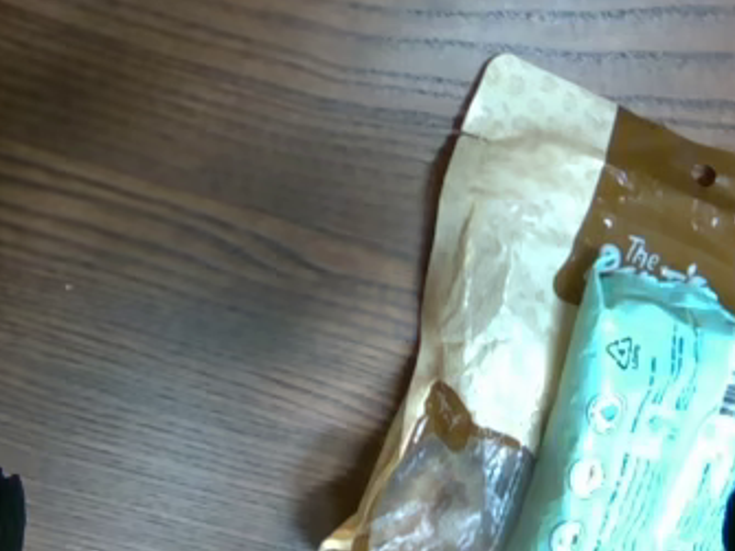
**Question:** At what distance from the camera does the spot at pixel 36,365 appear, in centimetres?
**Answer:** 24.3

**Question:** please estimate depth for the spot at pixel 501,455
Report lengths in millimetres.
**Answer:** 215

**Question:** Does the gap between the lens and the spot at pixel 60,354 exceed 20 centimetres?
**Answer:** Yes

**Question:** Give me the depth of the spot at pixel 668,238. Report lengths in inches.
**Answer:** 8.7

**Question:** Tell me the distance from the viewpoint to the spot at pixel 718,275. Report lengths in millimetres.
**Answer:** 227

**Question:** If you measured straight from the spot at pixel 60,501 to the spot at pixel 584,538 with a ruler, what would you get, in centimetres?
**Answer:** 18.2

